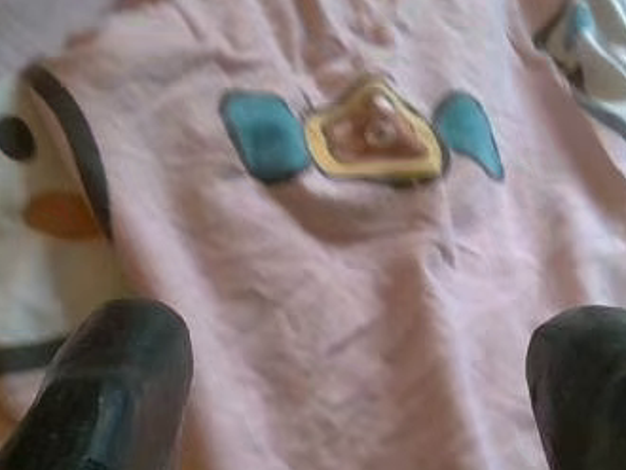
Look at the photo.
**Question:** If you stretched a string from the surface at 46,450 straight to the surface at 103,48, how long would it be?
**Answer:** roughly 28.3 cm

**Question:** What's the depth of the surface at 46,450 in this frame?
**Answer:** roughly 6.3 cm

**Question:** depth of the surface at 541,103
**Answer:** roughly 42.3 cm

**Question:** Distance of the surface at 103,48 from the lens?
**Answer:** roughly 32.3 cm

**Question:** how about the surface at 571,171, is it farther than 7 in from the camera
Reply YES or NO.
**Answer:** YES

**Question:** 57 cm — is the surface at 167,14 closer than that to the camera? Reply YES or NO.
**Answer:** YES

